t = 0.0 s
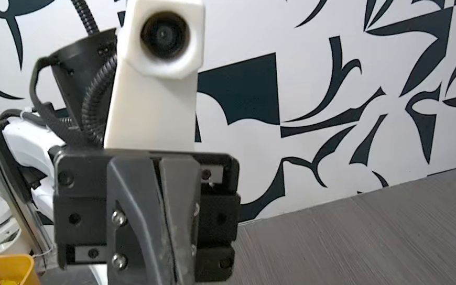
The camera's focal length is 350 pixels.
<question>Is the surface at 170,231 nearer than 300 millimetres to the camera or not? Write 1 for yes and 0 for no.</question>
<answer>1</answer>
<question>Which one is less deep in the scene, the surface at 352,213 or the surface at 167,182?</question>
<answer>the surface at 167,182</answer>
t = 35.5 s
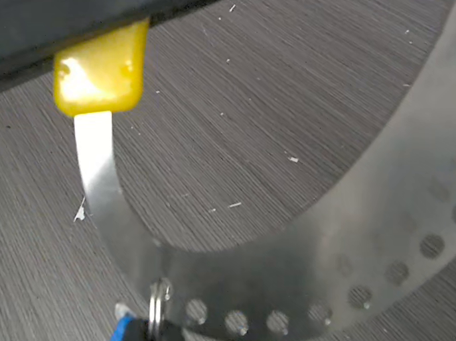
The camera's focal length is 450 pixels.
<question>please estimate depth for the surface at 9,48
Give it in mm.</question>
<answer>65 millimetres</answer>
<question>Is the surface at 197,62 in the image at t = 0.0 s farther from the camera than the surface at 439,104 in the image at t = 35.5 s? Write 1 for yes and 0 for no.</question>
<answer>1</answer>
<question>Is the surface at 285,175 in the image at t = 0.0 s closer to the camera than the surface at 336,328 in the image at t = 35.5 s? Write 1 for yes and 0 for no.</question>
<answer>0</answer>
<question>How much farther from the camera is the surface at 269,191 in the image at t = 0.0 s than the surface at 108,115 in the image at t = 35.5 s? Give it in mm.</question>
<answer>715 millimetres</answer>
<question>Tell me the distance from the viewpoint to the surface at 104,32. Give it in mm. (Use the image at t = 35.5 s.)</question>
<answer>74 millimetres</answer>
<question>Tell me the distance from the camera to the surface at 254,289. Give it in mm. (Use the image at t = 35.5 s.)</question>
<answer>97 millimetres</answer>
